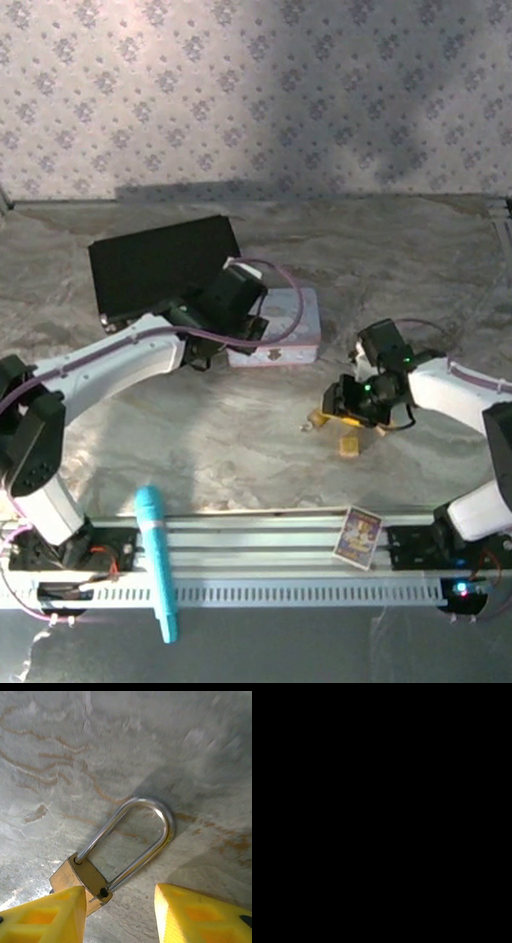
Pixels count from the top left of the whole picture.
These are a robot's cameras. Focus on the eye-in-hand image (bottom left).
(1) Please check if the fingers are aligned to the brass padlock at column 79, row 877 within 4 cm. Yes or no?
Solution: yes
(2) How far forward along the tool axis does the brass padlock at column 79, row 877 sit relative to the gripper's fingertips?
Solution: about 10 mm
